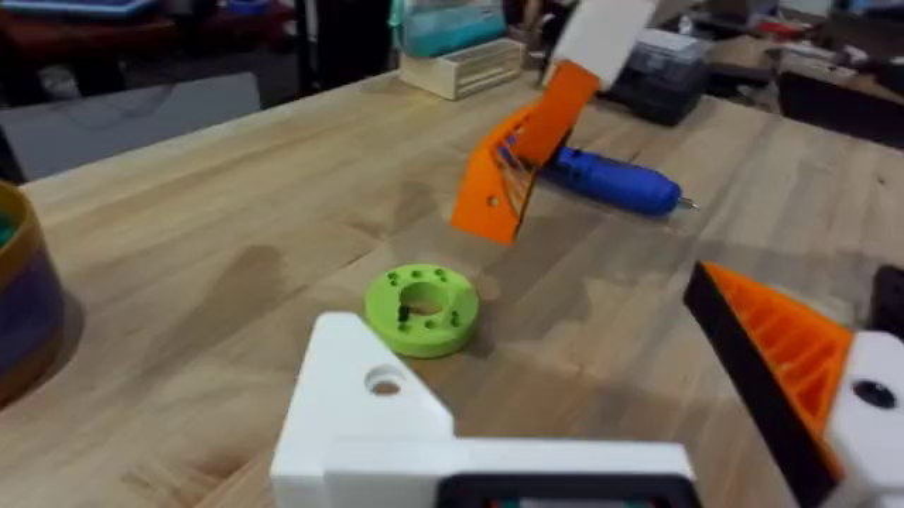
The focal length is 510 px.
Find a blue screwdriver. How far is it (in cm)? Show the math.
Position in the image: (616, 179)
Opposite edges: (607, 203), (620, 161)
Apparent size = sqrt((620 - 607)^2 + (203 - 161)^2) = 44 px
True size: about 4.6 cm
Depth = focal length * true size / apparent size = 510 * 4.6 / 44 = 53.3 cm
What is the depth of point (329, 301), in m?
0.413
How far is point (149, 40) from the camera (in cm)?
128.1
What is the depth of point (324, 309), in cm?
40.4
